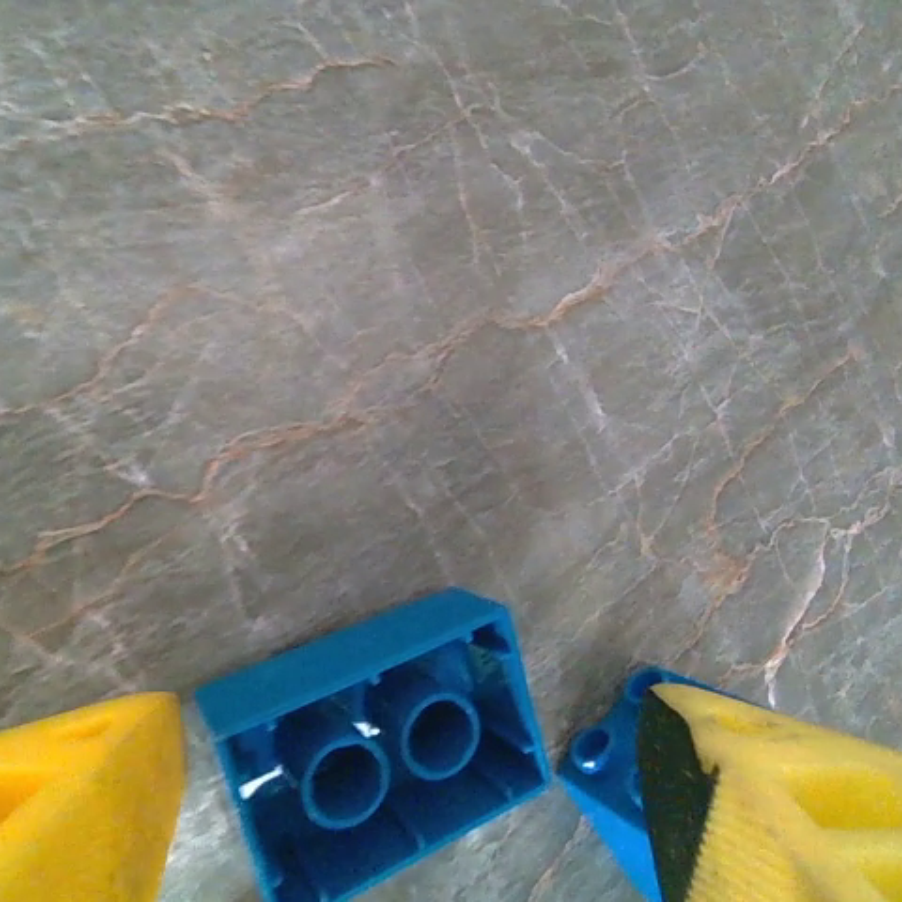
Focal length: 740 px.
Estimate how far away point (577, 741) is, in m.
0.144
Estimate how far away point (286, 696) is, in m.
0.106
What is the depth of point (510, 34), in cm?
14.2
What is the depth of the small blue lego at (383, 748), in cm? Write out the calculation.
True size ~ 3.6 cm
Edges: (336, 631), (425, 853)
Size in the image = sqrt((425 - 336)**2 + (853 - 631)**2) = 239 px
Distance = focal length * true size / size in the image = 740 * 3.6 / 239 = 11.1 cm
